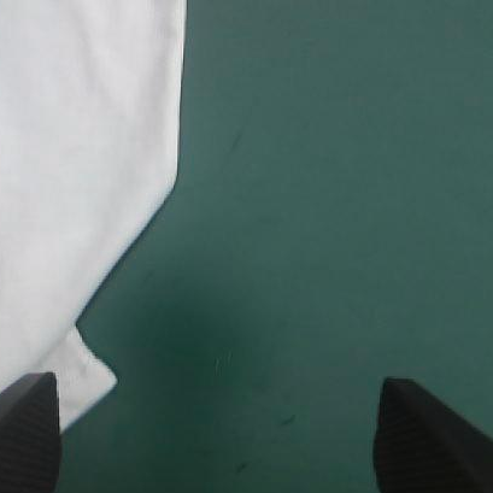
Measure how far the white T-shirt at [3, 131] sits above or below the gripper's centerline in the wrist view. That's 2.7cm up, gripper frame.
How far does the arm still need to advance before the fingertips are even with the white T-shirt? 20.8cm ahead.
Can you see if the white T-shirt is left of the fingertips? Yes.
